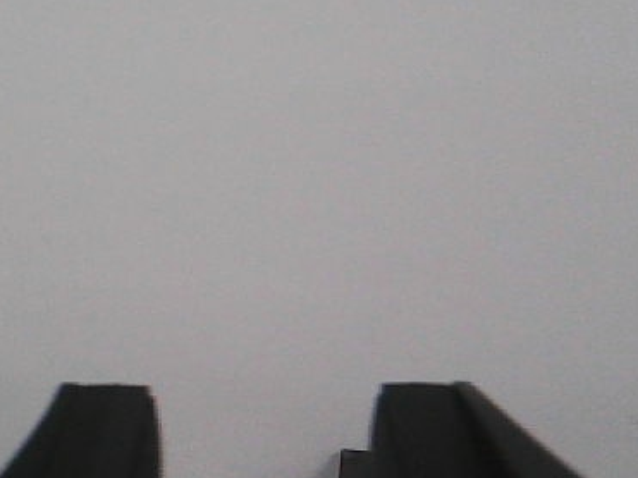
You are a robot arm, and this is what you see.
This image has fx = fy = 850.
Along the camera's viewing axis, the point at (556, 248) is 70.2 centimetres out.
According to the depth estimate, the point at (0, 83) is 68.3 centimetres from the camera.
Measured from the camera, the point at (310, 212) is 70.2 centimetres away.
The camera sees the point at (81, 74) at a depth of 68.0 centimetres.
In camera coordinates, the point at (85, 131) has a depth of 69.1 centimetres.
